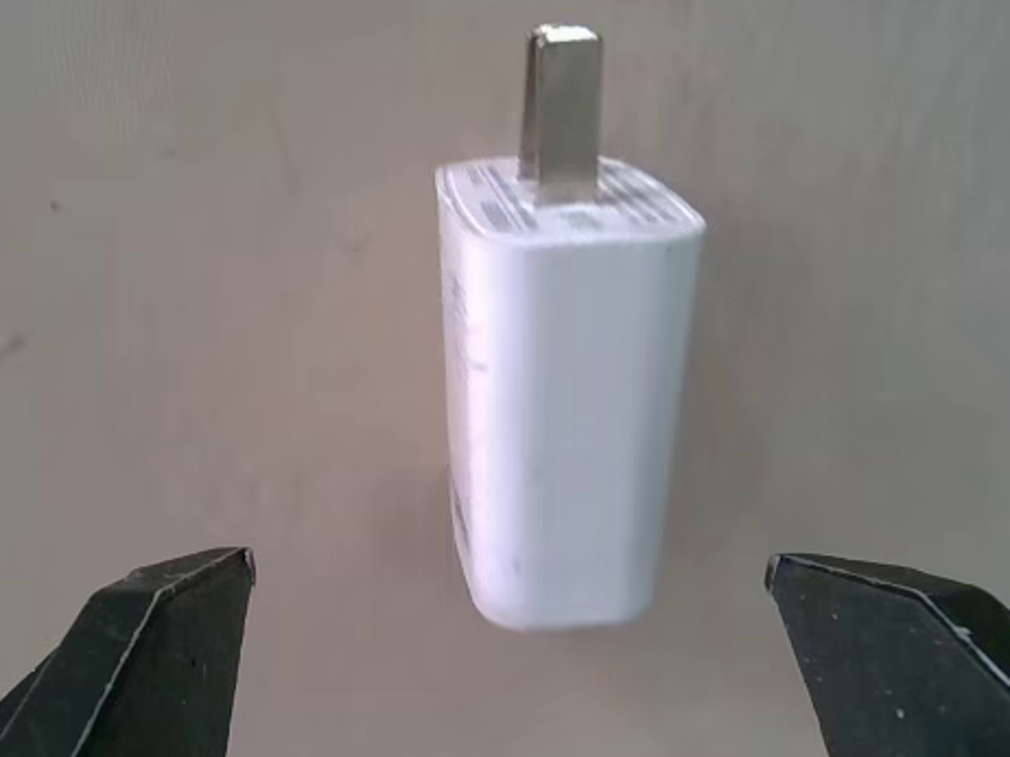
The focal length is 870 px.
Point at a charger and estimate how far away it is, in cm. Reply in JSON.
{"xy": [562, 390], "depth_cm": 9.6}
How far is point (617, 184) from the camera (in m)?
0.10
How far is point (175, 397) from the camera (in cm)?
13.1
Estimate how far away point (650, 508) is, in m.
0.11
